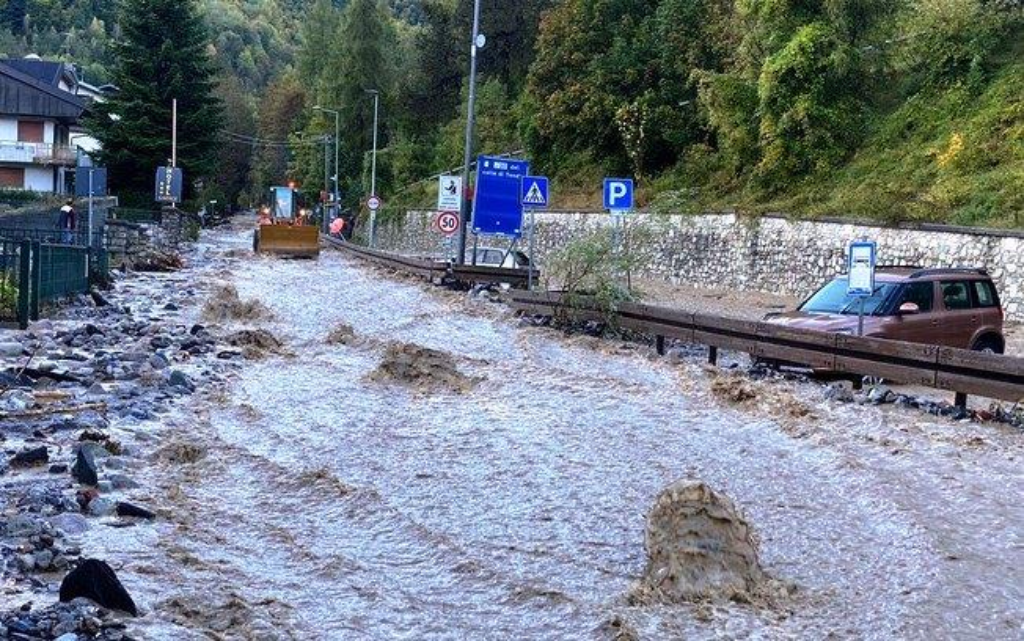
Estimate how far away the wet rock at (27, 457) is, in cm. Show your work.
Edge pixels: (11, 460), (49, 454)
True span ≈ 32.5 cm
Span in pixels = √((49 − 11)² + (460 − 454)²) = 38 px
Focal length ≈ 1180 px
Distance from the camera = focal length × true span / span in pixels = 1180 × 32.5 / 38 = 1009.2 cm
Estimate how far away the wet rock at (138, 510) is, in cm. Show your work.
Edge pixels: (115, 509), (156, 514)
True span ≈ 30.5 cm
Span in pixels = √((156 − 115)² + (514 − 509)²) = 41 px
Distance from the camera = focal length × true span / span in pixels = 1180 × 30.5 / 41 = 877.8 cm
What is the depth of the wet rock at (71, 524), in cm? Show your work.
Edge pixels: (50, 523), (88, 523)
True span ≈ 26.6 cm
Span in pixels = 88 − 50 = 38 px
Distance from the camera = focal length × true span / span in pixels = 1180 × 26.6 / 38 = 826.0 cm
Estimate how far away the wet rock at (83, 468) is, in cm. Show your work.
Edge pixels: (84, 446), (84, 485)
True span ≈ 31.2 cm
Span in pixels = 485 − 446 = 39 px
Distance from the camera = focal length × true span / span in pixels = 1180 × 31.2 / 39 = 944.0 cm
